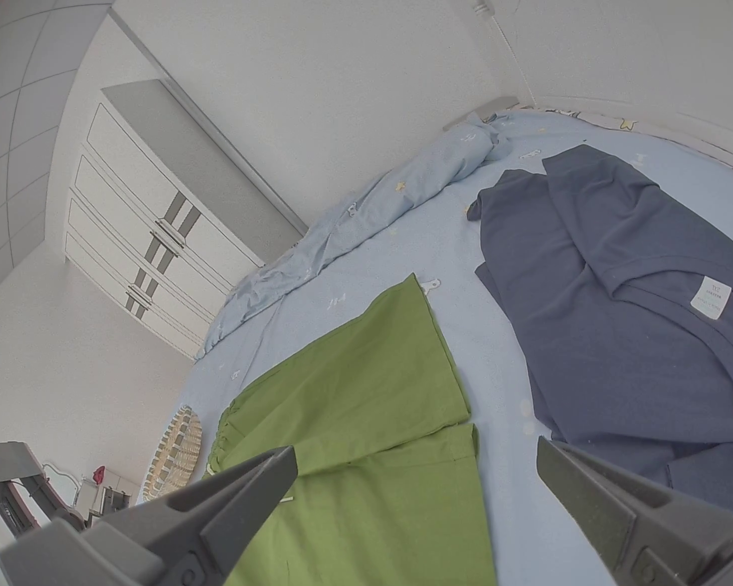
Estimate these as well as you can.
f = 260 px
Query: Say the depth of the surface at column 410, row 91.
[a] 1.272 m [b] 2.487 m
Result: a
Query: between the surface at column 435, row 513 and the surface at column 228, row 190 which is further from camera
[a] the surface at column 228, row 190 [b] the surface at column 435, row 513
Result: a
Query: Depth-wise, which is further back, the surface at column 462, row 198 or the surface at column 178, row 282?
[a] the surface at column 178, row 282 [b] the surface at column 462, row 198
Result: a
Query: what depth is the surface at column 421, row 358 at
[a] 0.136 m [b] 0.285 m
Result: b
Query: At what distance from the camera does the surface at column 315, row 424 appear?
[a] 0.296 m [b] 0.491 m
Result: a
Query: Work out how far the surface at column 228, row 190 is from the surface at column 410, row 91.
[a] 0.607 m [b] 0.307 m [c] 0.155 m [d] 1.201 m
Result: d
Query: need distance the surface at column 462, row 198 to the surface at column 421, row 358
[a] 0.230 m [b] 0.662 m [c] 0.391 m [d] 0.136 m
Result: c
